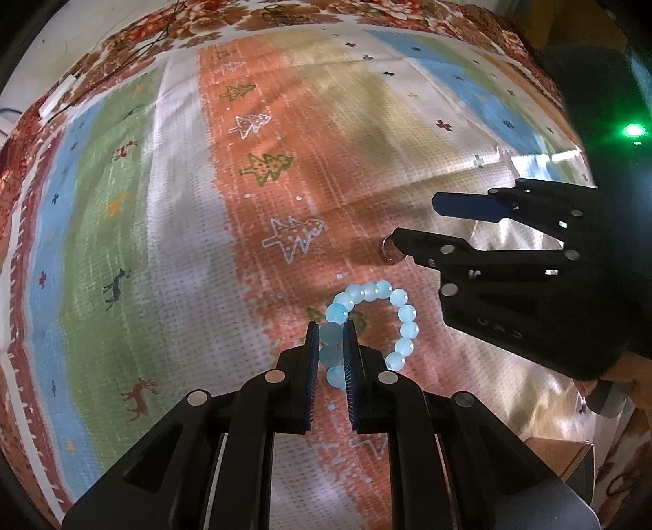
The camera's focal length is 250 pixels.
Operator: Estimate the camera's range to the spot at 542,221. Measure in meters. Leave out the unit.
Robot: 0.106
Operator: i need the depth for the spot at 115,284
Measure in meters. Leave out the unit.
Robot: 0.136
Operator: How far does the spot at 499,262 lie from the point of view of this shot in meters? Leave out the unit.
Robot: 0.087
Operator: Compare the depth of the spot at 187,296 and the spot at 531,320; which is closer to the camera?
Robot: spot at 531,320
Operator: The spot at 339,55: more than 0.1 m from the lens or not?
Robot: Yes.
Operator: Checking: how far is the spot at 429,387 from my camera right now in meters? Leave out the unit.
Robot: 0.137
